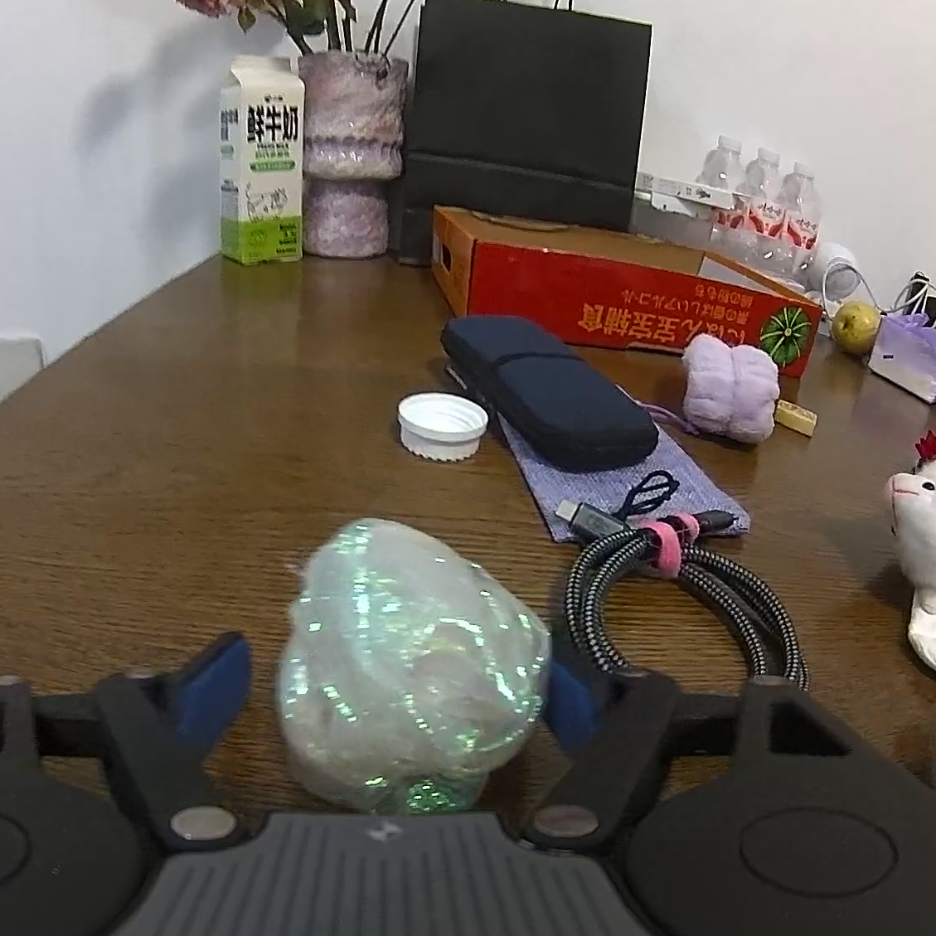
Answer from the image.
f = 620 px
Prompt: how wide would u say the white cap is
Response: 4.0 cm

